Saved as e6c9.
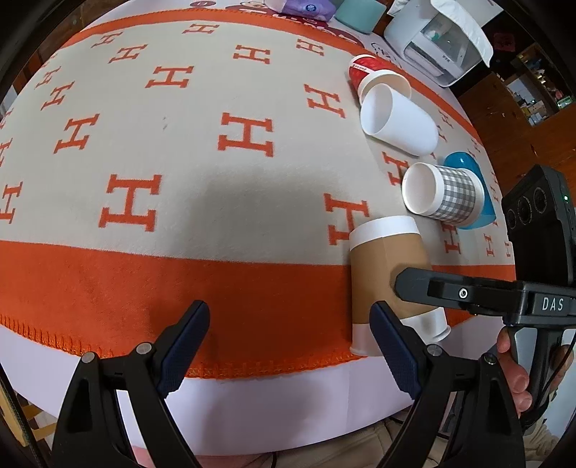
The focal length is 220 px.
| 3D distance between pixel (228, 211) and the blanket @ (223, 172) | 3.1 cm. |
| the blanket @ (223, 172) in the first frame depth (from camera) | 15.2 cm. |
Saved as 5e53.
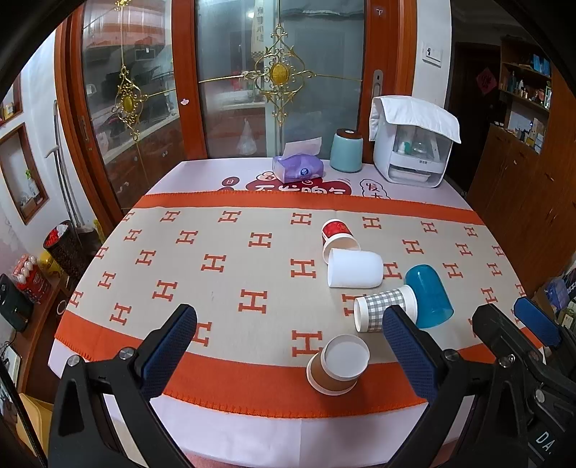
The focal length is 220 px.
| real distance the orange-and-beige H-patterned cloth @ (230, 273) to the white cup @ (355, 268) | 21.9 cm. |
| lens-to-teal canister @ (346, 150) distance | 65.2 cm. |
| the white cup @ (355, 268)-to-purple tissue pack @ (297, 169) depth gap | 27.9 cm. |
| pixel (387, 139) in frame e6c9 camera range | 20.4 cm. |
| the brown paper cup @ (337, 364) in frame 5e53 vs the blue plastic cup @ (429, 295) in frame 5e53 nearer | The brown paper cup. |
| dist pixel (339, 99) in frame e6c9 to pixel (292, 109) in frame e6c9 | 7.8 cm. |
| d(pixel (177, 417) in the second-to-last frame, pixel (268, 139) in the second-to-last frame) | 22.6 cm. |
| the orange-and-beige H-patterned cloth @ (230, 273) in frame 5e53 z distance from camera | 39.6 cm. |
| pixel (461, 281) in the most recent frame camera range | 37.0 cm. |
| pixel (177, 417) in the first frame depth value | 10.3 cm. |
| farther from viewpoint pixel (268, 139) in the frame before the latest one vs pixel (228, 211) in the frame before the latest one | Pixel (268, 139) in the frame before the latest one. |
